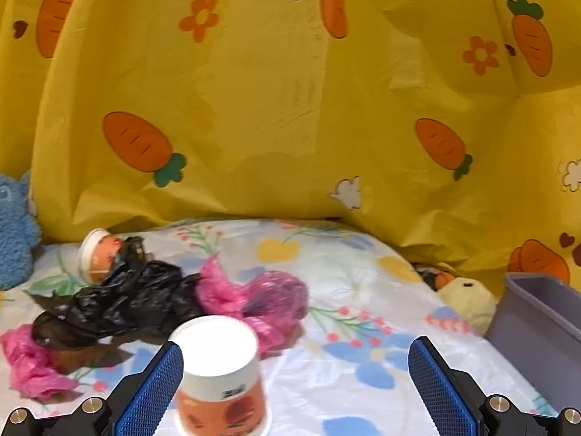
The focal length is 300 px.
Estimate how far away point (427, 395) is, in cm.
9.0
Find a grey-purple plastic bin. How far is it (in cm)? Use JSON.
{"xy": [549, 330], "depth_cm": 22.6}
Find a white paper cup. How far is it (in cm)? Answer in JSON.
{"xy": [222, 414], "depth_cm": 15.9}
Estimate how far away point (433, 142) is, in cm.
51.6
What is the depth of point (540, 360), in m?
0.234
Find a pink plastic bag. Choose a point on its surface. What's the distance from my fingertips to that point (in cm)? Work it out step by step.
Where the fingertips would meet: pixel (295, 341), depth ≈ 13.1 cm
Pink plastic bag: pixel (274, 301), depth ≈ 25.5 cm
Forward = object depth − fingertip depth = 25.5 − 13.1 = 12.4 cm
Right of the fingertips ≈ -1.8 cm
Down from the fingertips ≈ -0.2 cm
Total distance = √(forward² + right² + down²) = √(12.4² + (-1.8)² + (-0.2)²) = 12.5 cm
